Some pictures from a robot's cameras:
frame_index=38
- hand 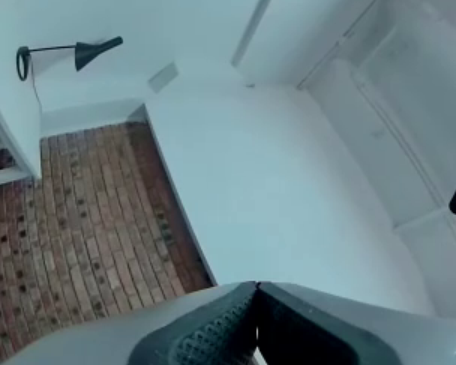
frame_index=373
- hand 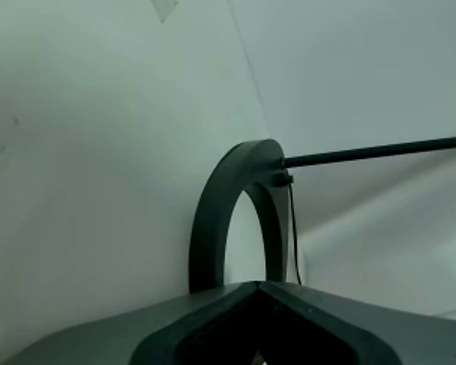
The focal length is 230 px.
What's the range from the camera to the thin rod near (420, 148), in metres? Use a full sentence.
Along the camera's viewing axis, the thin rod near (420, 148) is 0.15 m out.

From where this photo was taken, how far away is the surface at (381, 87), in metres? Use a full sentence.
From the viewpoint of this photo, the surface at (381, 87) is 0.22 m away.

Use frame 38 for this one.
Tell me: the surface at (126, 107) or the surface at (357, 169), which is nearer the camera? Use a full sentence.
When the surface at (126, 107) and the surface at (357, 169) are compared by distance to the camera, the closer is the surface at (126, 107).

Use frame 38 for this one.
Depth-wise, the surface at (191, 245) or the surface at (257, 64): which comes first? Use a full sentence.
In the comparison between the surface at (191, 245) and the surface at (257, 64), the closer to the camera is the surface at (191, 245).

